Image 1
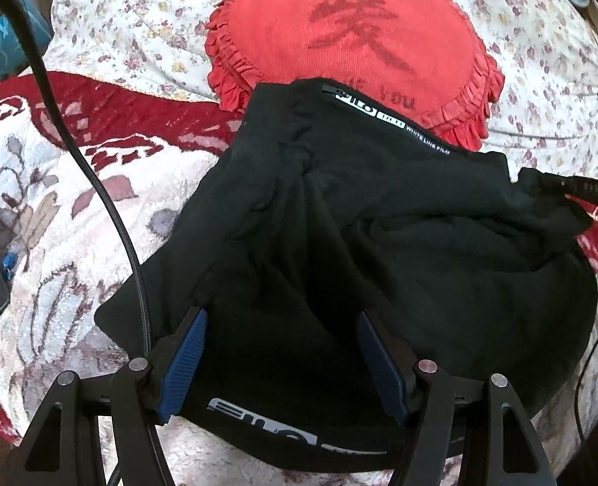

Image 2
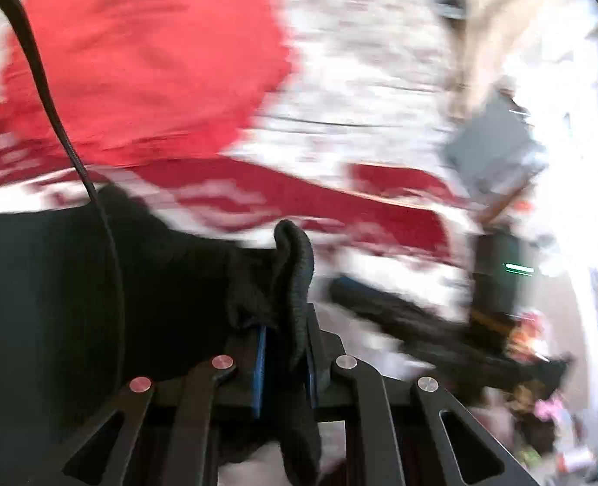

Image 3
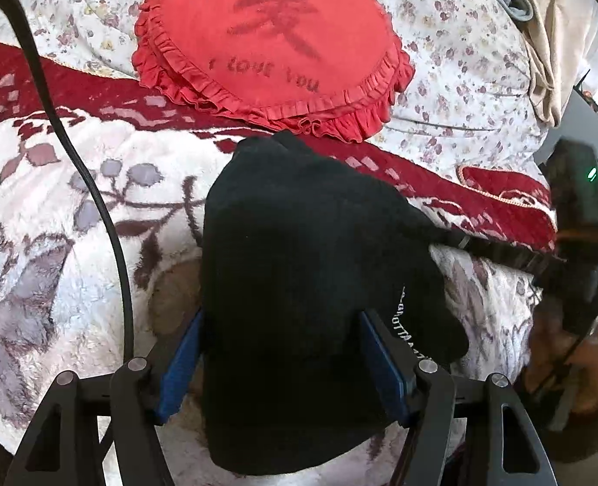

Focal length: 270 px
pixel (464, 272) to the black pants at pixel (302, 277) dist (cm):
24.0
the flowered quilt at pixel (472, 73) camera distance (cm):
47.2
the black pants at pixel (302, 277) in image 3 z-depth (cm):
12.2
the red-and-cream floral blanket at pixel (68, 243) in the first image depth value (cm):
15.5
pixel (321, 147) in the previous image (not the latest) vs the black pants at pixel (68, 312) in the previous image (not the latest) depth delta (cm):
42.8
